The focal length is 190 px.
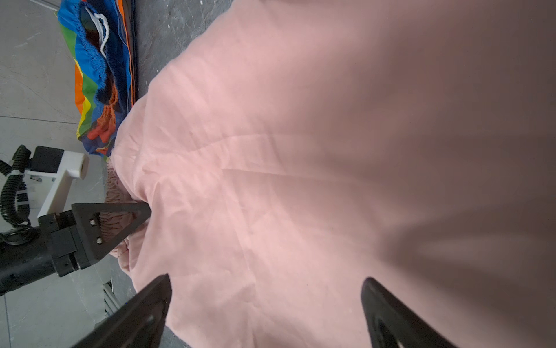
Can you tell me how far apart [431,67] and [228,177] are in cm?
14.9

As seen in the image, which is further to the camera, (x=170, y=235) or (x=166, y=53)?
(x=166, y=53)

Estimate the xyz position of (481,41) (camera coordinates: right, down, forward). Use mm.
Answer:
(97, -56, 88)

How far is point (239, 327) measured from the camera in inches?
7.41

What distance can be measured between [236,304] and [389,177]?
0.561ft

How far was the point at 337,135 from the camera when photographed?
13.0 cm

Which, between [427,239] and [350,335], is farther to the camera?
[350,335]

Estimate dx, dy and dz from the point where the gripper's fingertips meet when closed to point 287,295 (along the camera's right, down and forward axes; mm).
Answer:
(18, 42, 66)

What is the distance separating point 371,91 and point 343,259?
104mm

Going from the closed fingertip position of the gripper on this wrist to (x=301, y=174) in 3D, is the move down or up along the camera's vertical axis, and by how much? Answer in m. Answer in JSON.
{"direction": "up", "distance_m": 0.050}

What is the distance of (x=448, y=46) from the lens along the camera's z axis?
95 millimetres

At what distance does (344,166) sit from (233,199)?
3.80 inches

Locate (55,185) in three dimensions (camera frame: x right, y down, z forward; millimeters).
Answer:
(-253, 13, 232)

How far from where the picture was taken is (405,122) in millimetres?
108

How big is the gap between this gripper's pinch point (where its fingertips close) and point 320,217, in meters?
0.065

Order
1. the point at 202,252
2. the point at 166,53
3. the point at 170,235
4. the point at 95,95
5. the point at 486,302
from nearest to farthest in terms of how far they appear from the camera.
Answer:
the point at 486,302
the point at 202,252
the point at 170,235
the point at 166,53
the point at 95,95

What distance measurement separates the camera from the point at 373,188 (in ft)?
0.394

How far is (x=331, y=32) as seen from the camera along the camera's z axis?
125mm

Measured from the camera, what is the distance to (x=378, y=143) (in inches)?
4.59

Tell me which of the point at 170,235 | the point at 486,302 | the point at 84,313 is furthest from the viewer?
the point at 84,313

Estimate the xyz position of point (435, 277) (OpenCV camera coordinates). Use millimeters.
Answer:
(90, 52, 104)

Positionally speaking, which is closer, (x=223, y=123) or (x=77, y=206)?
(x=223, y=123)

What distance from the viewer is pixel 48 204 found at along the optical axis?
223mm

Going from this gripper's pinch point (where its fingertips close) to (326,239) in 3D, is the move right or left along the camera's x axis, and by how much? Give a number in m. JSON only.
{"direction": "right", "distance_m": 0.043}

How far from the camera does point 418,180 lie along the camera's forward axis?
106 mm

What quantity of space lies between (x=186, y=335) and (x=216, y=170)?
0.180m

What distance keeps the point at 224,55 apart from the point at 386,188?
0.147m
